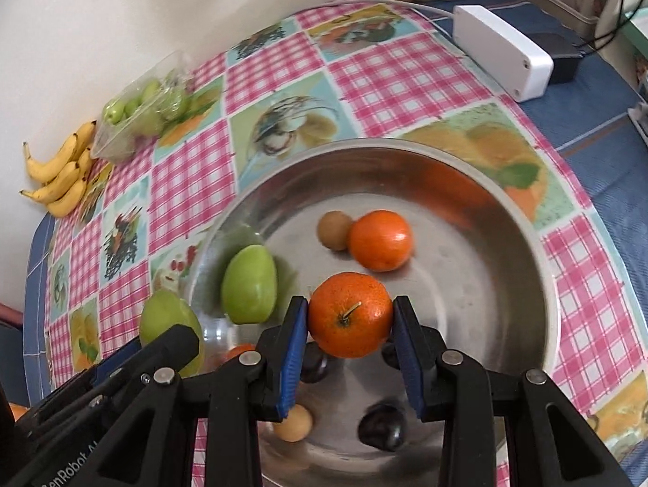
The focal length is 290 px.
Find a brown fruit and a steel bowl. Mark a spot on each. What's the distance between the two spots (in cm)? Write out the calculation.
Brown fruit: at (334, 226), depth ≈ 17.8 cm
Steel bowl: at (477, 279), depth ≈ 16.0 cm
Difference across the image ≈ 9.3 cm
Depth difference = 17.8 − 16.0 = 1.8 cm
Straight-line distance = √(difference across the image² + depth difference²) = √(9.3² + 1.8²) = 9.5 cm
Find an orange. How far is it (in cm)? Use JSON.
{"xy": [349, 315], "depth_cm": 11.0}
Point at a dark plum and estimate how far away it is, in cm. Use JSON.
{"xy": [383, 423], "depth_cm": 13.0}
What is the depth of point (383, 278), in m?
0.180
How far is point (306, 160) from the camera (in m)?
0.190
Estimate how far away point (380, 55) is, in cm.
25.9
